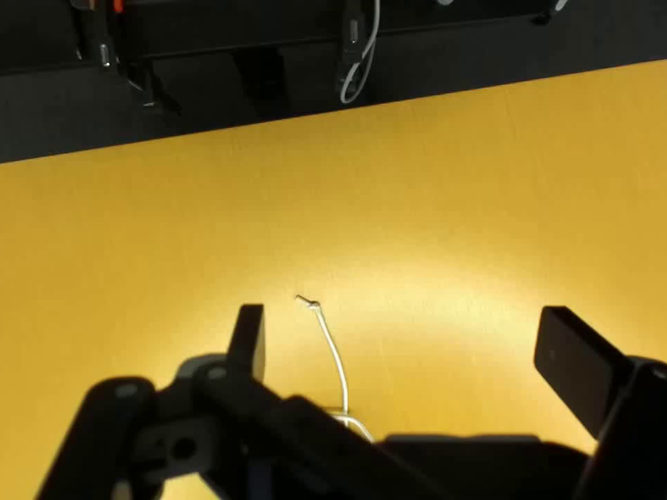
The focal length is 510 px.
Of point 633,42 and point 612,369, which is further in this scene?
point 633,42

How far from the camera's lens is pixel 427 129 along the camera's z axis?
0.580 meters

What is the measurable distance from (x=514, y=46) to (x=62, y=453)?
1.564 m

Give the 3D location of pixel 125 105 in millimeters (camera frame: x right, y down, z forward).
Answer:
(-616, -429, 1479)

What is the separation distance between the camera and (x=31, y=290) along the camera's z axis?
0.583 metres

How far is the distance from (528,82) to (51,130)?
1.397m

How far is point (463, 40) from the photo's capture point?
1423 mm

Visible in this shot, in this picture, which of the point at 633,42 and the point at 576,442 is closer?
the point at 576,442

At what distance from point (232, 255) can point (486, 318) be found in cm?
30.5

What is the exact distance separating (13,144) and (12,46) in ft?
4.109

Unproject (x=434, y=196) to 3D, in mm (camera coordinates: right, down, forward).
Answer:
(115, -61, 589)

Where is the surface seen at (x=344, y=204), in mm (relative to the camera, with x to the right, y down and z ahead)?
(13, -52, 586)

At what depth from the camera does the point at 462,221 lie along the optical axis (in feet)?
1.945

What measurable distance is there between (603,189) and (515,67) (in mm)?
965

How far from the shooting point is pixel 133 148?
0.570 m

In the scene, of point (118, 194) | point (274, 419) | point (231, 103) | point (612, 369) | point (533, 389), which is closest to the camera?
point (274, 419)

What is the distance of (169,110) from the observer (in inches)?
24.25

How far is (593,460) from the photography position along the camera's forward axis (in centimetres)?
8.1

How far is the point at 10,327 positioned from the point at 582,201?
68.2 centimetres

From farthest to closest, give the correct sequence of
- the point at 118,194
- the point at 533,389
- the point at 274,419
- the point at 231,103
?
1. the point at 231,103
2. the point at 533,389
3. the point at 118,194
4. the point at 274,419

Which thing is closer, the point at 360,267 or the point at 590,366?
the point at 590,366

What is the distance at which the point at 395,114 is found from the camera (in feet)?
1.894

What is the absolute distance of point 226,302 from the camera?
0.593 m
